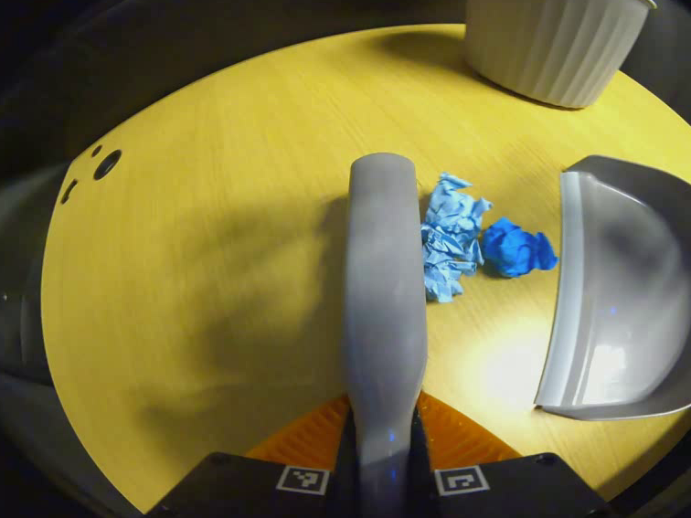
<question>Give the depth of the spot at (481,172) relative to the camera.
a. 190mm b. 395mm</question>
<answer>a.</answer>
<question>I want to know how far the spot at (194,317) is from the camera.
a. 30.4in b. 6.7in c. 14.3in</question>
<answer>b.</answer>
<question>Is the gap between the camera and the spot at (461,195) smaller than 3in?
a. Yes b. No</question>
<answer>b.</answer>
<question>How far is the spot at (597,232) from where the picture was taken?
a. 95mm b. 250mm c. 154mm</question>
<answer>c.</answer>
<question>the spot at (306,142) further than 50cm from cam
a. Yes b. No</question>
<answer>b.</answer>
